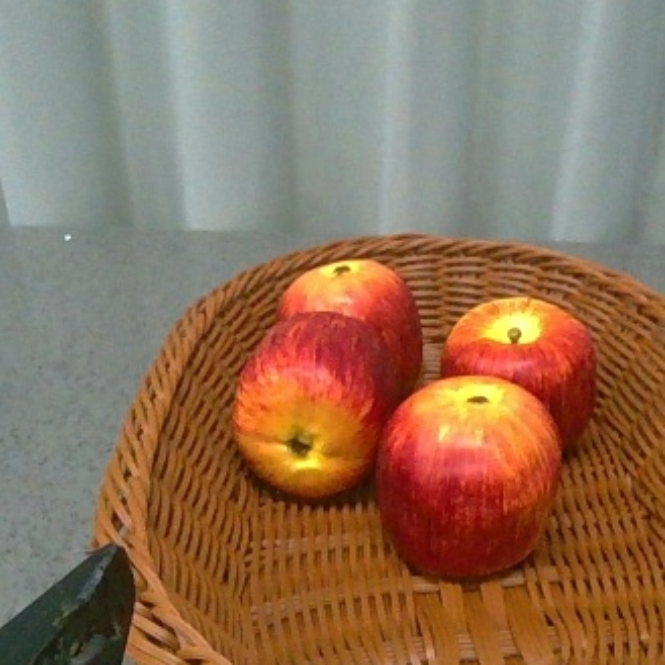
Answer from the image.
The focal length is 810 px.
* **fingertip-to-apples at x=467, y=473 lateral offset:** 0.019 m to the right
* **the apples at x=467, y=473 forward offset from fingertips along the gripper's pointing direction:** 0.143 m
